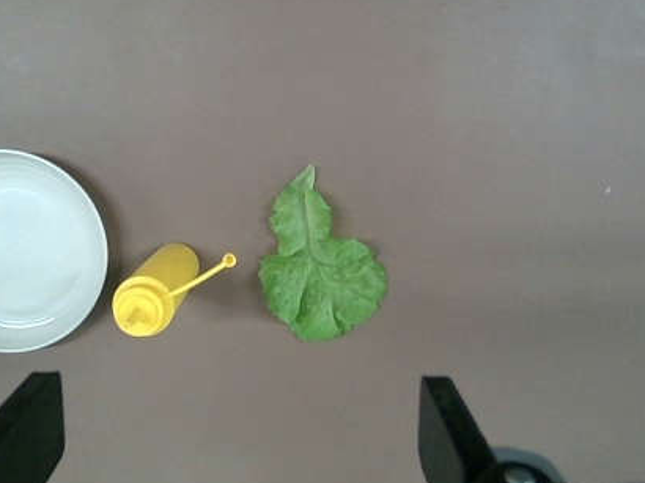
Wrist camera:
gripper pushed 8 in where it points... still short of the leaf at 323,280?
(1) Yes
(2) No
(1)
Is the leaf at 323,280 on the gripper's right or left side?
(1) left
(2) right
(2)
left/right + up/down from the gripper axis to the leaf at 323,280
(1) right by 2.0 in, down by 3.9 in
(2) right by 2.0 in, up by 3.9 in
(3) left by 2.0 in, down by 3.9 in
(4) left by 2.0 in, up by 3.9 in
(1)
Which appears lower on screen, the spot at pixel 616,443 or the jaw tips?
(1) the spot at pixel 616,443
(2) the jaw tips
(1)
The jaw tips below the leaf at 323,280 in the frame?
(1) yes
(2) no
(1)
